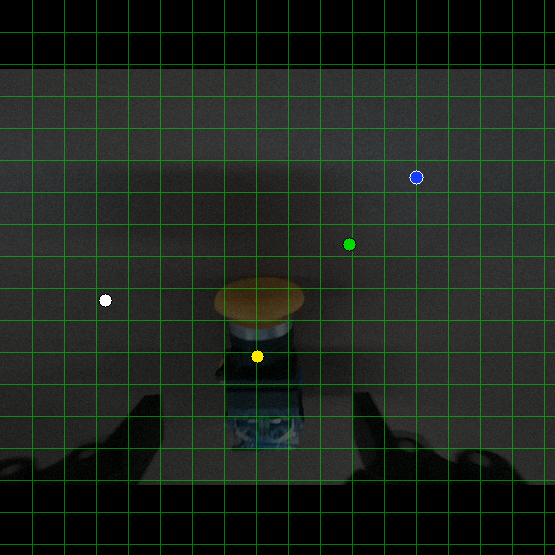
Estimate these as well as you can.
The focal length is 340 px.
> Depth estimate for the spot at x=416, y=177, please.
15.0 cm.
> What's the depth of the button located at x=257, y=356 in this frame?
About 15.2 cm from the camera.
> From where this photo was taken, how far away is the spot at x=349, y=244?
15.9 cm, roughly.
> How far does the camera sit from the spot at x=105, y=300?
Close to 16.9 cm.
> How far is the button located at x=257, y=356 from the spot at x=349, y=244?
Roughly 6.7 cm.
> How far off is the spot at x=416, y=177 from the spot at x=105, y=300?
16.1 cm
